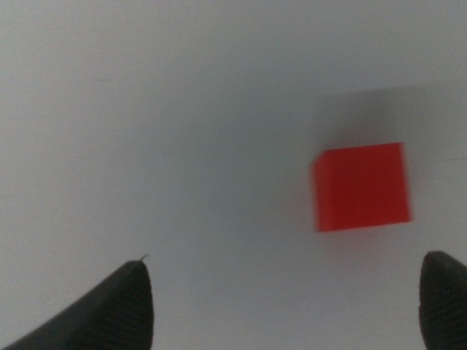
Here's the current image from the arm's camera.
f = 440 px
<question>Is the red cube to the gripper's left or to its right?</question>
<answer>right</answer>
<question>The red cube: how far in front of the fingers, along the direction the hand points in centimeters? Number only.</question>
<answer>13.7</answer>
